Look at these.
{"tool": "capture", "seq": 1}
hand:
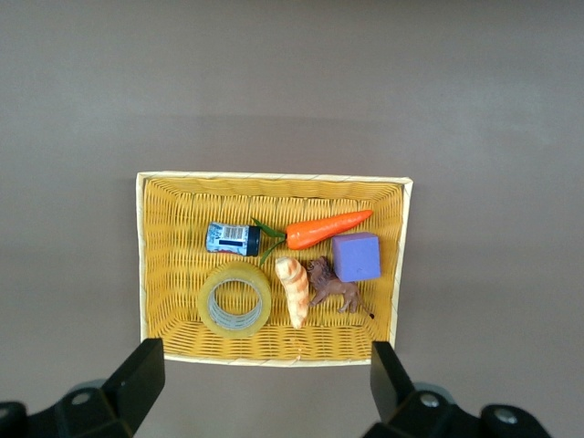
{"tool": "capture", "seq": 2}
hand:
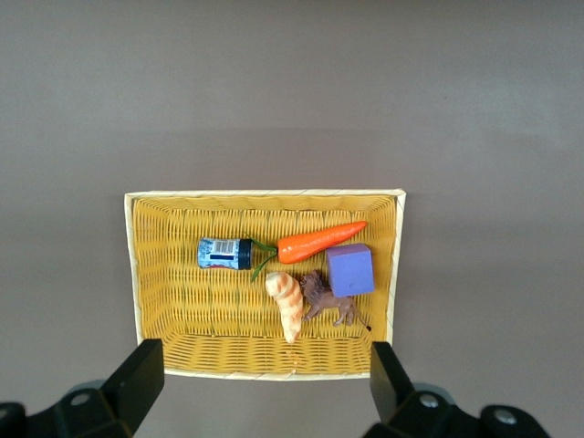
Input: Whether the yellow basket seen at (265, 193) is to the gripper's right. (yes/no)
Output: No.
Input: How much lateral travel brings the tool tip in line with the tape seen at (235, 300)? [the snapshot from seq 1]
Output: My estimate is 7.9 cm left.
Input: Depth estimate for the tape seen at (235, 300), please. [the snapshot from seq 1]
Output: The camera is 56.7 cm from the tape seen at (235, 300).
